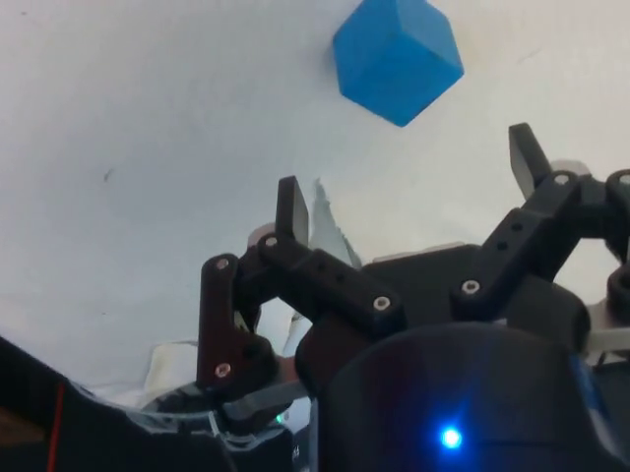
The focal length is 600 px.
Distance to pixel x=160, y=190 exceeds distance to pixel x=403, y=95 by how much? 12.9 centimetres
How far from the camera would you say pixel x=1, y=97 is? 37.5 centimetres
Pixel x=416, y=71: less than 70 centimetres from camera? yes
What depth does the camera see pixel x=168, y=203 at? 46.9 centimetres
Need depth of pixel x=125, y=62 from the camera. 35.9 centimetres
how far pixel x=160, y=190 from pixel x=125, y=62 11.7 centimetres
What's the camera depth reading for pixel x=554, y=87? 39.7 centimetres
